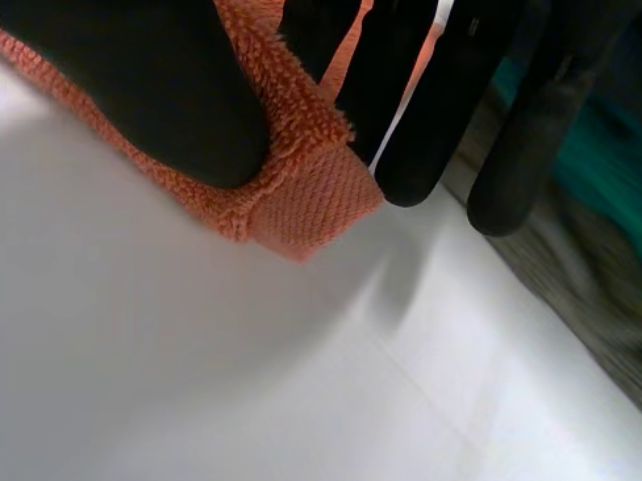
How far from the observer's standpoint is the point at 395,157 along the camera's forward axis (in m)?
0.12

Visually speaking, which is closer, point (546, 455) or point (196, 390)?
point (196, 390)

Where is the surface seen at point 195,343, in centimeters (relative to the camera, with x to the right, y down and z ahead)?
(-2.7, 2.2, 11.5)

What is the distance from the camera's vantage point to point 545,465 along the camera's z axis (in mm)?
165

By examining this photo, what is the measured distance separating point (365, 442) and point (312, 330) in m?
0.03

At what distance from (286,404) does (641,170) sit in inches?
5.21

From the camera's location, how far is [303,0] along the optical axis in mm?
122

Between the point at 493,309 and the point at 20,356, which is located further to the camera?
the point at 493,309

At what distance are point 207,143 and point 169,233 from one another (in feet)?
0.17

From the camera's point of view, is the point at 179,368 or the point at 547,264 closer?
the point at 179,368

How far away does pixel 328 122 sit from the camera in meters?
0.10

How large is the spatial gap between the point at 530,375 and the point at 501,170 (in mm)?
96

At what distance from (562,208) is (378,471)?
4.70 inches

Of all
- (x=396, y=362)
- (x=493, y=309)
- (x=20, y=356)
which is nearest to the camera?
(x=20, y=356)

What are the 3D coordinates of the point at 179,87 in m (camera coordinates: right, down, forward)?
(-0.018, -0.020, 0.067)

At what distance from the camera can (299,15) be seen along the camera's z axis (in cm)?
12.2

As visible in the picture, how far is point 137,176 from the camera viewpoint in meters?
0.12

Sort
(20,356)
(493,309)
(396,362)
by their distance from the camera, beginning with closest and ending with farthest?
(20,356)
(396,362)
(493,309)

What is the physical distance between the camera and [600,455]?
185mm

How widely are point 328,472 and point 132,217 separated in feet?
0.24

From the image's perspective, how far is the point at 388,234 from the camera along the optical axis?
17.2 centimetres

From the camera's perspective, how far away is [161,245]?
0.399 feet

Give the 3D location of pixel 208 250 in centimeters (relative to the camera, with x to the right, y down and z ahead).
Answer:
(-2.8, 0.2, 12.9)
